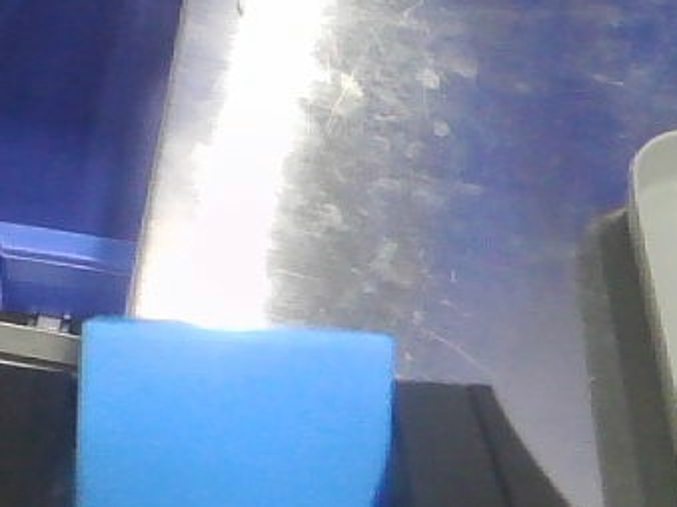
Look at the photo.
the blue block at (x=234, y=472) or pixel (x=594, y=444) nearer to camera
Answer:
The blue block at (x=234, y=472)
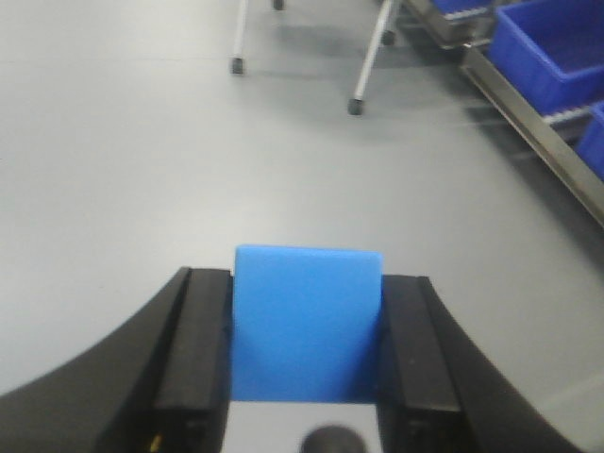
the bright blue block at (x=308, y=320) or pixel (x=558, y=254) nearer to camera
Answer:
The bright blue block at (x=308, y=320)
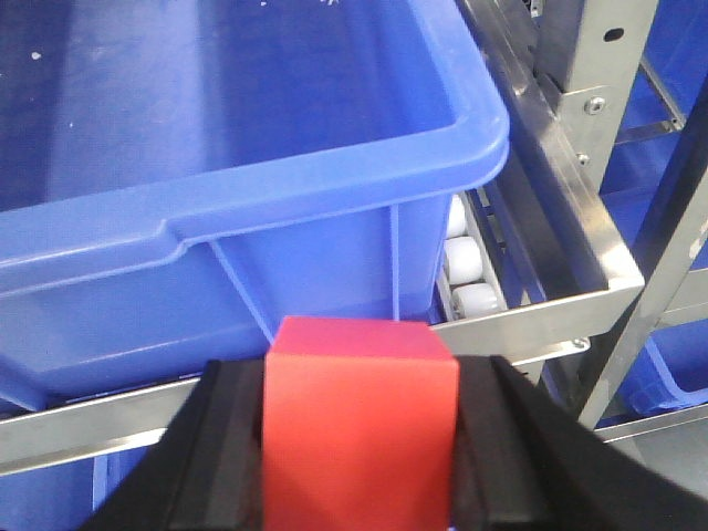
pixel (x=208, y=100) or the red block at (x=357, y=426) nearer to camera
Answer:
The red block at (x=357, y=426)
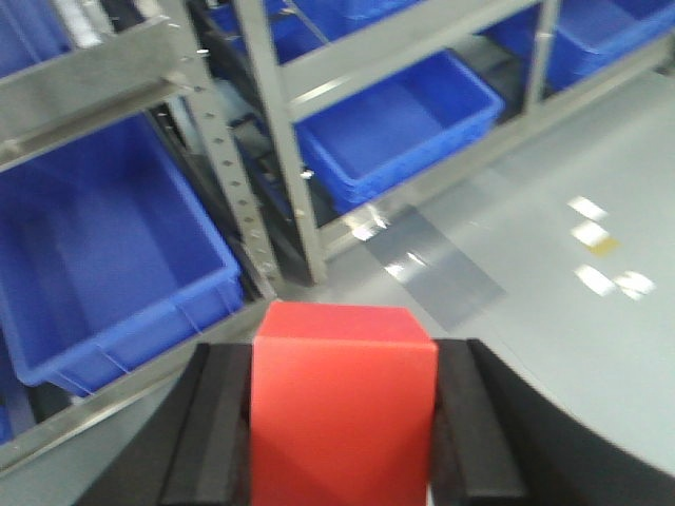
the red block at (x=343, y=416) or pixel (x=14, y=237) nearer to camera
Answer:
The red block at (x=343, y=416)
